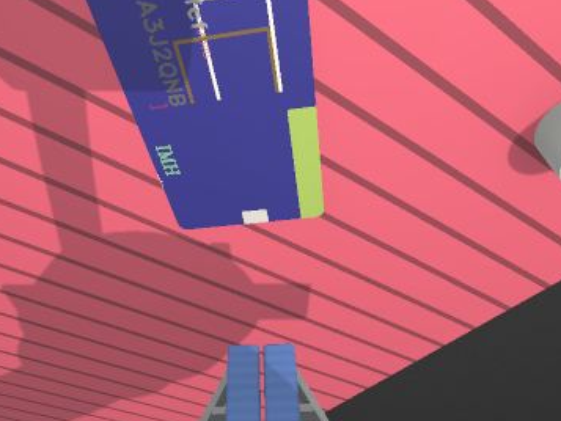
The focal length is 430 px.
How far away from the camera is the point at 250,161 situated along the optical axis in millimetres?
141

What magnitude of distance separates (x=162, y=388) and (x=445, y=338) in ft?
0.537

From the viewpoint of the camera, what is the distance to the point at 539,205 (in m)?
0.155

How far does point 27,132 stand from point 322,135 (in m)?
0.092

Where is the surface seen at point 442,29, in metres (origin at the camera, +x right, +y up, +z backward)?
(0.041, 0.046, -0.116)

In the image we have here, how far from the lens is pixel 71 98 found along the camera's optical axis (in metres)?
0.127

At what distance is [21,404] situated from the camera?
265mm

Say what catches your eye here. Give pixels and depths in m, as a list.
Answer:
- card [217, 74]: 0.122 m

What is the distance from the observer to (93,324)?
204mm

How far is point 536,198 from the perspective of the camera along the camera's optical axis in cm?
15.3

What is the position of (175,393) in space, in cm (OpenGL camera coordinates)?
(-6.5, -11.3, -25.3)

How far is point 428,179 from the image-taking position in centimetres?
14.7

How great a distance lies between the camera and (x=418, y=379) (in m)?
1.780
